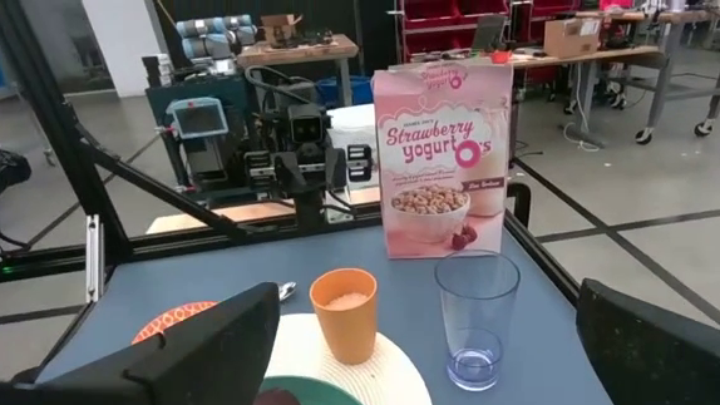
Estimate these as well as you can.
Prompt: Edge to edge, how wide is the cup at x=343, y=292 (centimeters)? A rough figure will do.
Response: 7 centimeters

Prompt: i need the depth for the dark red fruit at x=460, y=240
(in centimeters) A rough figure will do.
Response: 68 centimeters

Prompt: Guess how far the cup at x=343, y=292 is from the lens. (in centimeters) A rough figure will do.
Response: 52 centimeters

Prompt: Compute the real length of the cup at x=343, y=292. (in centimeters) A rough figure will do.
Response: 11 centimeters

